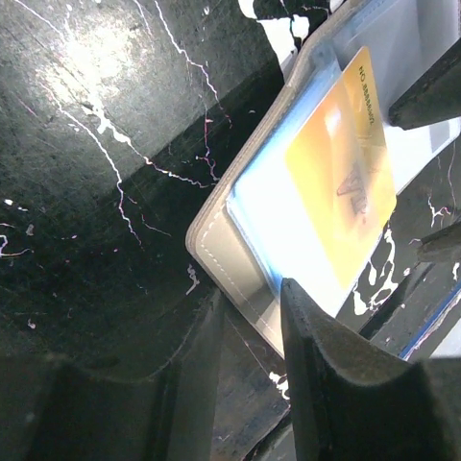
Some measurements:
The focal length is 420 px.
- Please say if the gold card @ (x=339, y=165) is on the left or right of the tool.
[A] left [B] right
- B
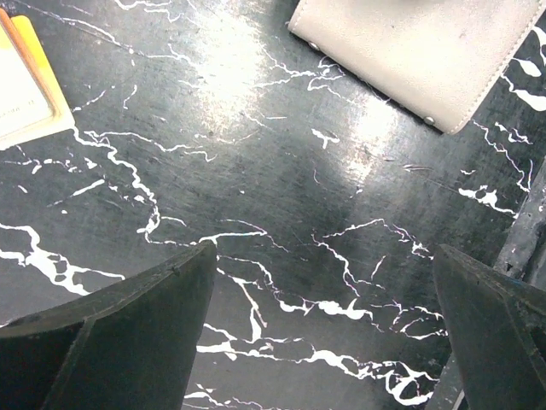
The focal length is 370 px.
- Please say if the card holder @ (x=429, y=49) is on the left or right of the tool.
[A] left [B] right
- B
